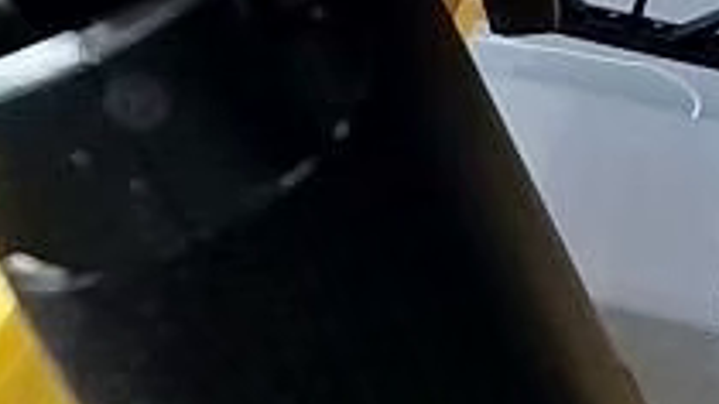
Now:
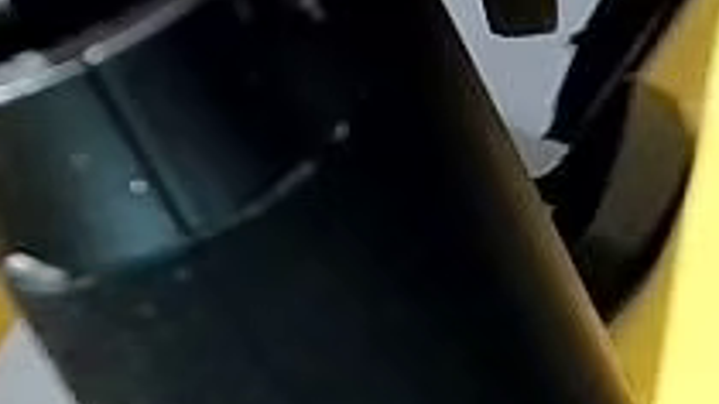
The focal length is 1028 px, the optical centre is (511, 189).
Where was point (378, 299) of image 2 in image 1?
on the gripper
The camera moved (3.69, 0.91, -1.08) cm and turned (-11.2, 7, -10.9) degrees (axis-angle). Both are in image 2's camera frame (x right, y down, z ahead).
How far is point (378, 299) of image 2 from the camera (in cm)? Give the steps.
Same point in image 1: it moves with the camera, so can't triangulate
Depth by eye ≈ 5.5 cm
